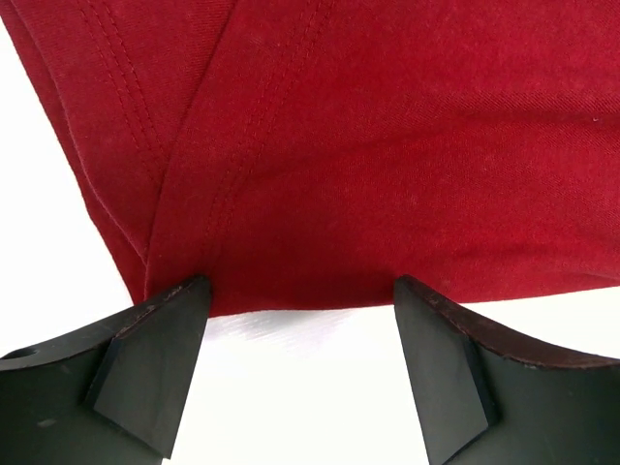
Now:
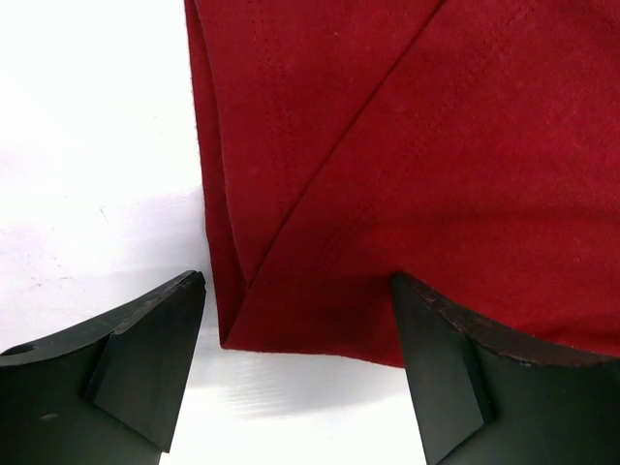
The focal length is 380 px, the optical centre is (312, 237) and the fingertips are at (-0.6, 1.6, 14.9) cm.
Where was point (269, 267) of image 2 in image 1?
[162, 237]
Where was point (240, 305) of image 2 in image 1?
[144, 280]
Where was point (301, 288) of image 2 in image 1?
[202, 251]
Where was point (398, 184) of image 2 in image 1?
[270, 126]
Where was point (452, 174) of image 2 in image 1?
[328, 104]
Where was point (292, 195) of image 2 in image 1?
[158, 159]
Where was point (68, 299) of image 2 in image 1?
out of view
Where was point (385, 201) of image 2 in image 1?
[259, 149]
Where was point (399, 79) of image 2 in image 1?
[250, 5]
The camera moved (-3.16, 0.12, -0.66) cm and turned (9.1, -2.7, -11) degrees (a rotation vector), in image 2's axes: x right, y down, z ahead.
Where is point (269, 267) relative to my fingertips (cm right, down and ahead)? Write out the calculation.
Match in image 1: (162, 237)
Lens distortion: small
Corrected for the turn = (162, 237) rotated by (-9.1, 2.7, 11) degrees = (178, 270)
Shift in x = 178 - 269 = -91 px
Pixels from centre = 178 - 312 = -134 px
Depth = (focal length × move right - pixels from centre × move ahead) / shift = (380 × (-3.16) - (-134) × (-0.66)) / (-91) = (-1200.8 - 88.44) / (-91) = -1289.24 / (-91) = 14.2 cm
Right of the camera = (x - centre x) × depth / focal length = (269 - 312) × 14.2 / 380 = -1.6 cm
Down from the camera = (y - centre y) × depth / focal length = (267 - 237) × 14.2 / 380 = 1.1 cm
From the fingertips = (right, down, depth) - fingertips = (-1.6, 1.1, 14.2) - (-0.6, 1.6, 14.9) = (-1.0, -0.5, -0.7) cm
Between the fingers? yes
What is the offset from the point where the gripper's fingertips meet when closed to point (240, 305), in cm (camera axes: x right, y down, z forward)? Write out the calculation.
Match in image 1: (144, 280)
Lens distortion: small
Corrected for the turn = (144, 280) rotated by (-9.1, 2.7, 11) degrees = (150, 309)
Shift in x = 150 - 240 = -90 px
Pixels from centre = 150 - 312 = -162 px
Depth = (focal length × move right - pixels from centre × move ahead) / shift = (380 × (-3.16) - (-162) × (-0.66)) / (-90) = (-1200.8 - 106.92) / (-90) = -1307.72 / (-90) = 14.5 cm
Right of the camera = (x - centre x) × depth / focal length = (240 - 312) × 14.5 / 380 = -2.7 cm
Down from the camera = (y - centre y) × depth / focal length = (305 - 237) × 14.5 / 380 = 2.6 cm
From the fingertips = (right, down, depth) - fingertips = (-2.7, 2.6, 14.5) - (-0.6, 1.6, 14.9) = (-2.1, 1.0, -0.4) cm
Between the fingers? maybe
